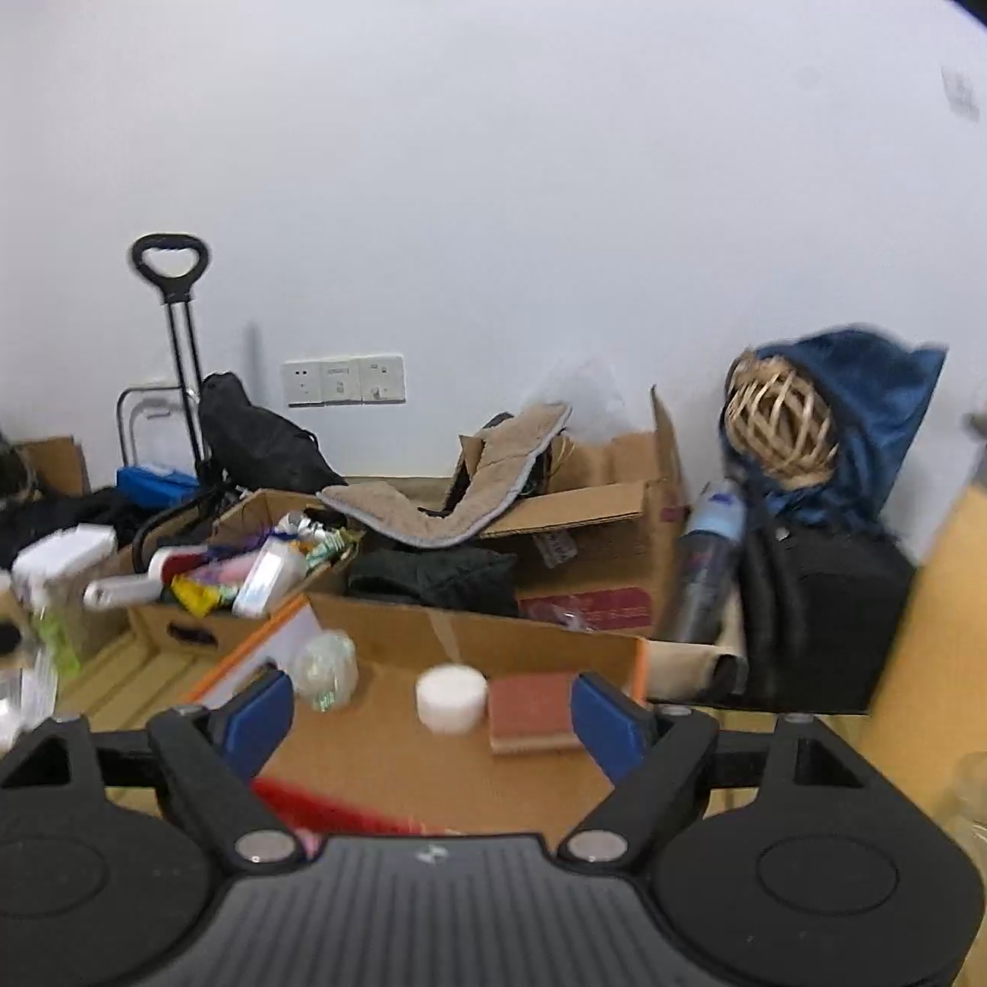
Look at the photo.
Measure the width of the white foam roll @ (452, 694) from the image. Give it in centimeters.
Approximately 5.6 centimeters.

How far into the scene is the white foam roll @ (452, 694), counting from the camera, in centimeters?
44.8 centimeters.

